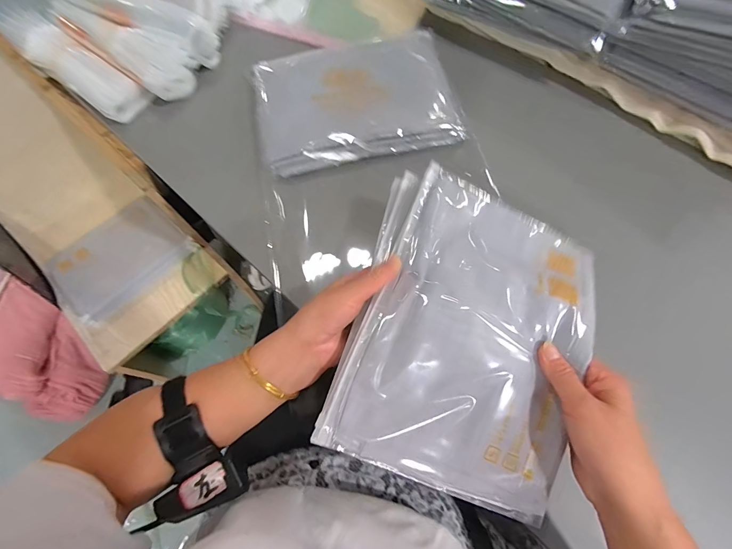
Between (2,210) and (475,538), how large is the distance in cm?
105.5

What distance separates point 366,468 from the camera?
40.1 centimetres

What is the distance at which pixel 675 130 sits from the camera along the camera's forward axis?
0.513 metres

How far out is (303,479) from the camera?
1.319ft

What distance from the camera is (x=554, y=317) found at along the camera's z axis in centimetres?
33.3

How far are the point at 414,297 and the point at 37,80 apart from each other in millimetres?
757

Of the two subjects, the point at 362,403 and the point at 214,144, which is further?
the point at 214,144

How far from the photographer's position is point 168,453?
1.001 feet

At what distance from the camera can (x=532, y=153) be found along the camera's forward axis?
52.3 cm

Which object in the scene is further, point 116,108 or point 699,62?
point 116,108

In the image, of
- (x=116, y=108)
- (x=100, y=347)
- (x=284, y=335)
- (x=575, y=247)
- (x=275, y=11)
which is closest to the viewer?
(x=284, y=335)

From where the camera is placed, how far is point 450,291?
339mm

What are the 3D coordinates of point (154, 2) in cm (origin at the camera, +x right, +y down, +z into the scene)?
(-34.3, -44.0, 59.2)

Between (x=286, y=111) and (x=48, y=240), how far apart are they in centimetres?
72.0

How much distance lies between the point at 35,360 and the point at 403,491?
1.092 meters

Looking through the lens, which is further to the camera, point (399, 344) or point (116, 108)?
point (116, 108)

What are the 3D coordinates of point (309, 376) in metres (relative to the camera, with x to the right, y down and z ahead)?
(-0.054, 0.098, 0.351)

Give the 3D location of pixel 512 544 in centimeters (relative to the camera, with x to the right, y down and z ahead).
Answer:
(17.4, 31.9, 43.3)

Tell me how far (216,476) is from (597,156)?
23.12 inches

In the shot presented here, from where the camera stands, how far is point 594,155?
0.505m

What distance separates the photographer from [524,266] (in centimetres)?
35.4

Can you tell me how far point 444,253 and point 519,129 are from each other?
0.298 metres

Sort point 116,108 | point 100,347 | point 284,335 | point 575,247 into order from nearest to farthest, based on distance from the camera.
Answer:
point 284,335
point 575,247
point 116,108
point 100,347
